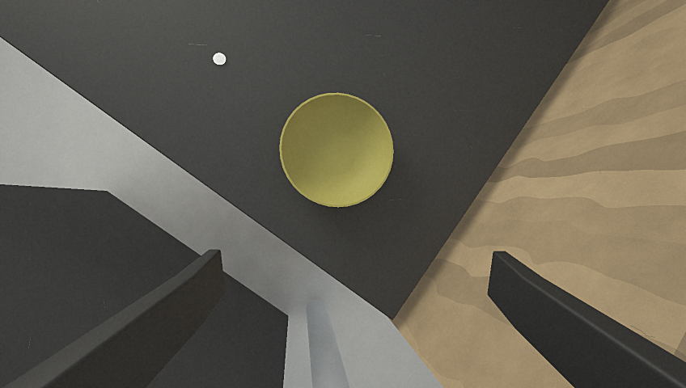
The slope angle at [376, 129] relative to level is 55°.
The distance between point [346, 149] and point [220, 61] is 24.3 centimeters.
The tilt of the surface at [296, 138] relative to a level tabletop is 43°.
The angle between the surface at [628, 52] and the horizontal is 90°.
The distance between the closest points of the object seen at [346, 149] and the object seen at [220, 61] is 14.5 centimeters.
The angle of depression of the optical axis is 81°.
